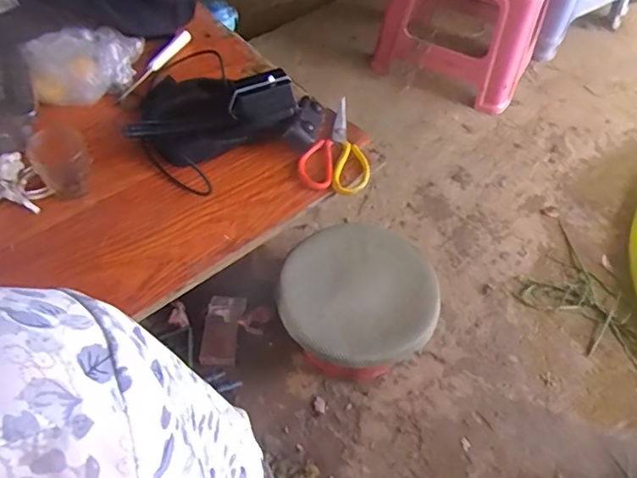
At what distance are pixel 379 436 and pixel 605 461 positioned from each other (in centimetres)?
34.2

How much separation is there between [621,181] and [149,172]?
99.4 centimetres

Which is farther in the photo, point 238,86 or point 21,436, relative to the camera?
point 238,86

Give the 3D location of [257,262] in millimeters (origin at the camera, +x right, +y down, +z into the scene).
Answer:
(-107, 41, 913)

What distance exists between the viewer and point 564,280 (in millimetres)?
958

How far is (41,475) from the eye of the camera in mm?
132

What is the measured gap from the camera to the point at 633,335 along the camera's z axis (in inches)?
34.97

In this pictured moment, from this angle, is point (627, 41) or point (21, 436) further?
point (627, 41)

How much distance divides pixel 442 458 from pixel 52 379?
0.74 m

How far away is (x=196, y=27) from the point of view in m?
0.89

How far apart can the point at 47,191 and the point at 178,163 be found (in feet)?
0.55

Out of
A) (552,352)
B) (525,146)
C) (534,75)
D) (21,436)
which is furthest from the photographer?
(534,75)

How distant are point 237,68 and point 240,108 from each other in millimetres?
195

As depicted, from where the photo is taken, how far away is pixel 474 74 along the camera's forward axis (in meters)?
1.21

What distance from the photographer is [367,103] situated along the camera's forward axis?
1.25 metres

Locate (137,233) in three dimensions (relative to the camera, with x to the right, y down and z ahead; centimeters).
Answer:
(-23.1, -0.7, 65.9)

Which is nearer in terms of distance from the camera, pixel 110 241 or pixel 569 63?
pixel 110 241

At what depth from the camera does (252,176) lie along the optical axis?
2.429 ft

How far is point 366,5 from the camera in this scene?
145.0cm

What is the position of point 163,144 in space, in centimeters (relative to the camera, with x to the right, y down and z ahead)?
(-21.7, -13.3, 72.5)

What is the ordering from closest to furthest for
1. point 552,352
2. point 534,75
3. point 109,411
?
point 109,411, point 552,352, point 534,75

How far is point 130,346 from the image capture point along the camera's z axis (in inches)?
6.57

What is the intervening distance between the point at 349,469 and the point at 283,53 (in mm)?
1006
